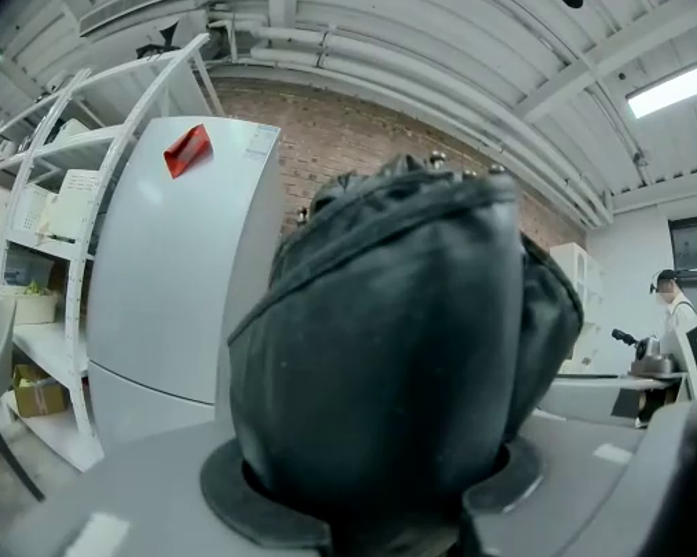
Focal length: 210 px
Input: Which is more close to camera, the spot at x=386, y=345 or the spot at x=315, y=146?
Output: the spot at x=386, y=345
Input: The spot at x=326, y=109 and the spot at x=233, y=145: which of them is farther from the lens?
Output: the spot at x=326, y=109
Input: Find the distance between the spot at x=502, y=150 and the camera. Use centimetres.
Output: 137.5 cm
Input: Estimate the camera's range to the spot at x=223, y=328. Use centimetres.
Output: 53.9 cm
Input: I want to know how far the spot at x=228, y=246 is from the camera. Use centimetres.
Output: 53.6 cm
